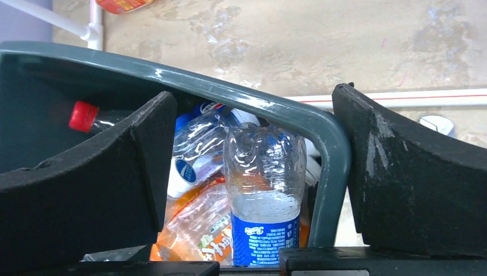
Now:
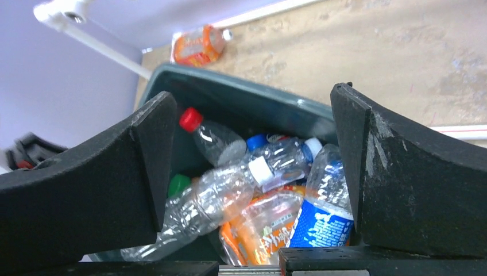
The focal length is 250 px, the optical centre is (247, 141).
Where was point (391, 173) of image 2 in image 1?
on the gripper
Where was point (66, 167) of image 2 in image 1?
on the gripper
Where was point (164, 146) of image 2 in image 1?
on the gripper
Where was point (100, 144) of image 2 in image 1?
on the gripper
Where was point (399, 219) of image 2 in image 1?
on the gripper
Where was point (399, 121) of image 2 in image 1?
on the gripper
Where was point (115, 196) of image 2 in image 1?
on the gripper
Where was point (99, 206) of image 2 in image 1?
on the gripper
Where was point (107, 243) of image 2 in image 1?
on the gripper
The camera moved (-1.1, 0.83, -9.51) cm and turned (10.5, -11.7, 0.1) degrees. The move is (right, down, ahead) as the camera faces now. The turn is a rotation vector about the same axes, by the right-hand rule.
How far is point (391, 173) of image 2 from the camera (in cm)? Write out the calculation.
In image 1: it moves with the camera, so can't triangulate
Estimated depth ≈ 7.5 cm
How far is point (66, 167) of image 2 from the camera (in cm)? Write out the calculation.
In image 1: it moves with the camera, so can't triangulate
Estimated depth ≈ 6.3 cm
